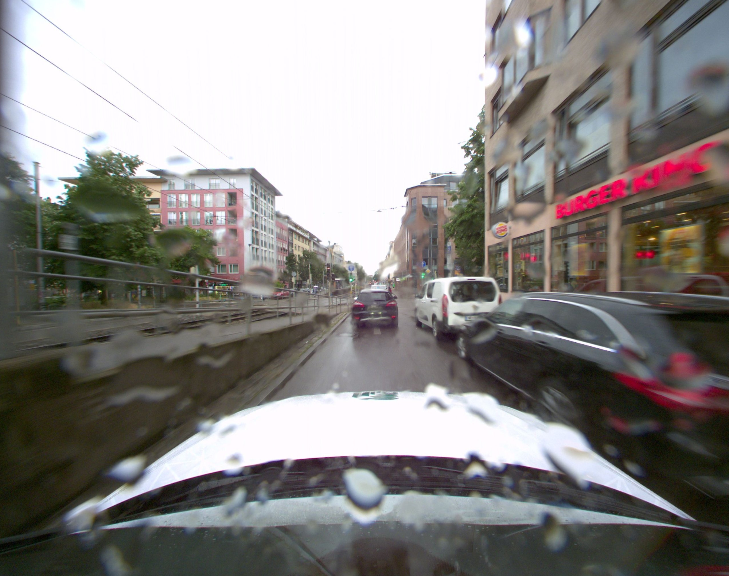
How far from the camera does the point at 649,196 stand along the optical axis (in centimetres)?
548

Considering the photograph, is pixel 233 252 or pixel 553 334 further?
pixel 233 252

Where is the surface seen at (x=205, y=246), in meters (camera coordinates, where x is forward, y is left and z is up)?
(39.18, 22.09, 5.76)

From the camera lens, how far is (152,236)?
25.3 m

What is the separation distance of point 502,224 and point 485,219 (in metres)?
2.77

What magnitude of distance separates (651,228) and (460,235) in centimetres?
1700

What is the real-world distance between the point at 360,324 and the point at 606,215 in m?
7.61

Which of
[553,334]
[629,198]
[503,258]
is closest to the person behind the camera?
[553,334]

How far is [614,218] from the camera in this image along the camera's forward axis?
6300mm

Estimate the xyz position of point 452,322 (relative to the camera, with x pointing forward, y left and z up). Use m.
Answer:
(7.44, -2.37, -0.92)

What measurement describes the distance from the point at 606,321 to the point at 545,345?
0.59 meters

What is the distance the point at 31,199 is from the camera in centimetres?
174

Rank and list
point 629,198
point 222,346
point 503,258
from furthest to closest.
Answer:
point 503,258, point 629,198, point 222,346

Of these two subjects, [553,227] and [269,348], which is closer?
[269,348]

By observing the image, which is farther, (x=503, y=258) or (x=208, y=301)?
(x=208, y=301)

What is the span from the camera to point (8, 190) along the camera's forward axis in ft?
5.51

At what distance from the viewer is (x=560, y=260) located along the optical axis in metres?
8.70

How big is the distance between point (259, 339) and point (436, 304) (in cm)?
495

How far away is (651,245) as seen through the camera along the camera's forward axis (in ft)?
48.8

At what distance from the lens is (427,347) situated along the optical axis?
6904mm

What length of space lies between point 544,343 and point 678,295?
3.62ft

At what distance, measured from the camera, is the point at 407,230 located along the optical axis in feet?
163

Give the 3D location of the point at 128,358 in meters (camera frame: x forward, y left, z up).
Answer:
(2.52, 2.09, -0.62)
